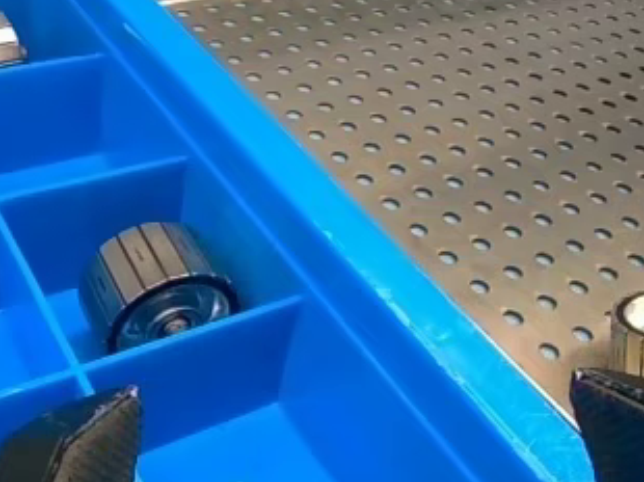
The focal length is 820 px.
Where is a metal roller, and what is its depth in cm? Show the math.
Pixel: (150, 287)
Edge pixels: (82, 304), (210, 262)
Size in pixels = sqrt((210 - 82)**2 + (304 - 262)**2) = 135 px
Real size ~ 3.3 cm
Depth = focal length * real size / size in pixels = 820 * 3.3 / 135 = 20.0 cm
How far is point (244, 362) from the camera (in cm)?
18.7
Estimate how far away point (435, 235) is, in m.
0.270
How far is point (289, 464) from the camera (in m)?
0.193
